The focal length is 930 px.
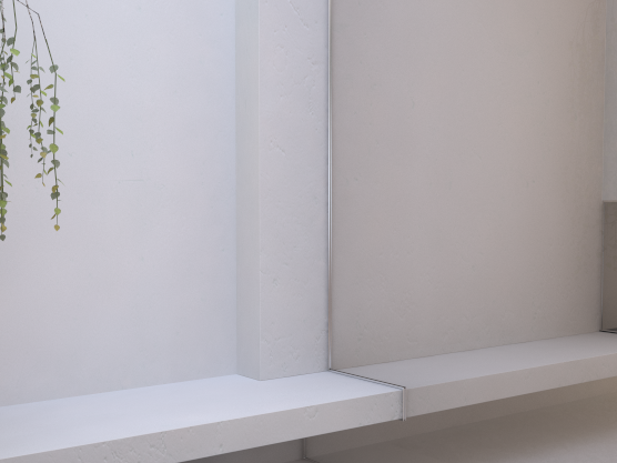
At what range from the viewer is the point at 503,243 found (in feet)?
9.23

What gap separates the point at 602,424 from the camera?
8.09 feet

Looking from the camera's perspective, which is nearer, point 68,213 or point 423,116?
point 423,116

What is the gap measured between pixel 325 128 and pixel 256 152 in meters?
0.30

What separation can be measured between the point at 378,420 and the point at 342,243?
0.72 meters

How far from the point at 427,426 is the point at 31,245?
4.77 ft

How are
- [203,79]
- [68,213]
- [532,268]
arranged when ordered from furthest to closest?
[203,79]
[68,213]
[532,268]

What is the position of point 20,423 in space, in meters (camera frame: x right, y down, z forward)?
(-0.83, 0.58, 3.03)

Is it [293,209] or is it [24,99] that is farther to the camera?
[293,209]

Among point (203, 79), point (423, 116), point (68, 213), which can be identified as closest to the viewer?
point (423, 116)

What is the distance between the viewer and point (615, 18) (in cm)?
241

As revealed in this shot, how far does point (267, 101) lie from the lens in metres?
3.54

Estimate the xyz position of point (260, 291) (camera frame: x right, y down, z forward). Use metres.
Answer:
(-0.16, 0.22, 3.54)

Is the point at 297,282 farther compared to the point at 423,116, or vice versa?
the point at 297,282

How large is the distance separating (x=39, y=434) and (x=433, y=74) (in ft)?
5.28

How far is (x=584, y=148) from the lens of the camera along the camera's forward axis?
252 centimetres

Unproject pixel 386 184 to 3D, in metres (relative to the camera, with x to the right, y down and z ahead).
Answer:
(0.28, -0.17, 3.34)

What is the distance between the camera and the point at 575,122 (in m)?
2.55

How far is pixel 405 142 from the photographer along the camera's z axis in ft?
10.6

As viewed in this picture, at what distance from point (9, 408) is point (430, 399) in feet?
4.47

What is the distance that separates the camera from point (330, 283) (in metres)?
3.68

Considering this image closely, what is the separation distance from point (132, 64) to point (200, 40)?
0.89 feet

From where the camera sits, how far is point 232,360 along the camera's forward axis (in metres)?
3.71
